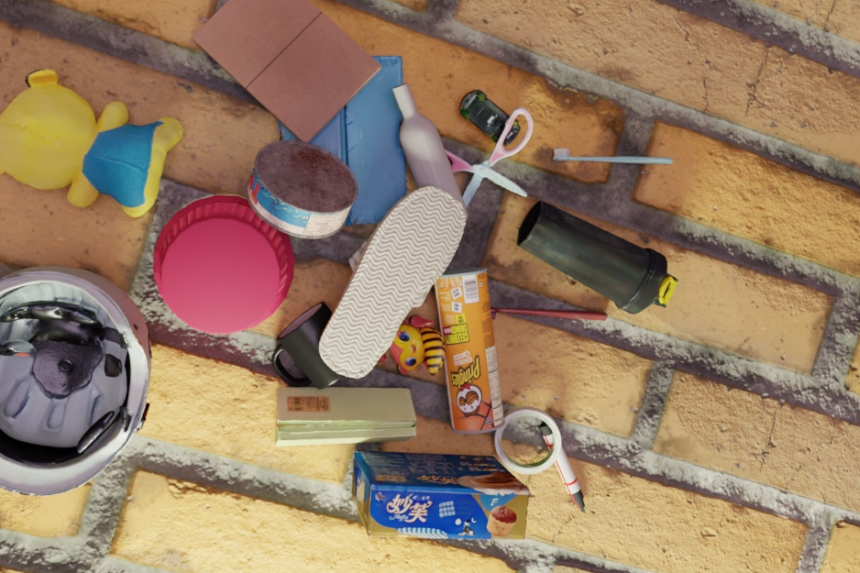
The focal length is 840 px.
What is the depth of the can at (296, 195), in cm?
102.5
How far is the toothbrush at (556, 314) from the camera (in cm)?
119.3
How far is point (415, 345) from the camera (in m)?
1.113
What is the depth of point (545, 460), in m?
1.177
